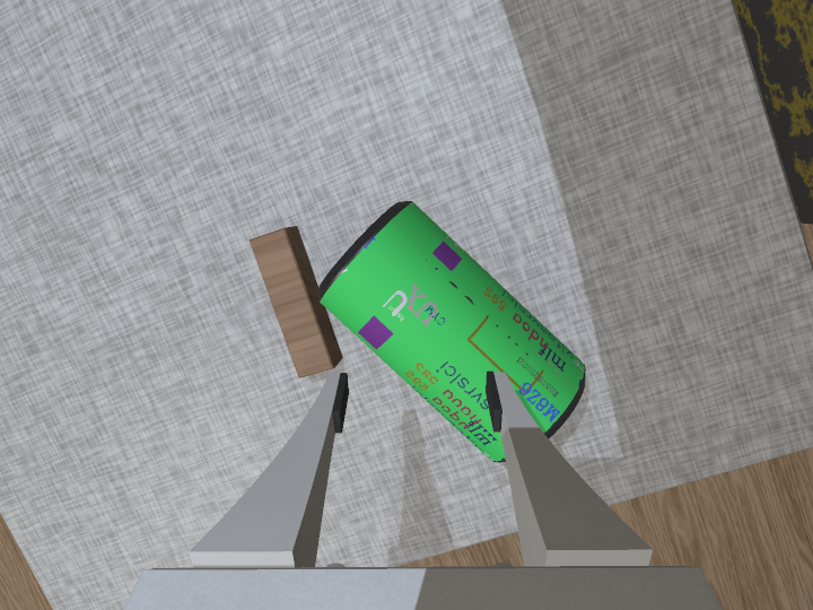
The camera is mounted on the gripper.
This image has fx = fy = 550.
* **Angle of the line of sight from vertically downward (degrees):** 13
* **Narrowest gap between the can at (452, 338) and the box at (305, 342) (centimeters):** 1.2
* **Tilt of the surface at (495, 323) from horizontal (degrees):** 40
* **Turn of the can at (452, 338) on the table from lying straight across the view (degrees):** 43
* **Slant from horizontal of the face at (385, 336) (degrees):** 30
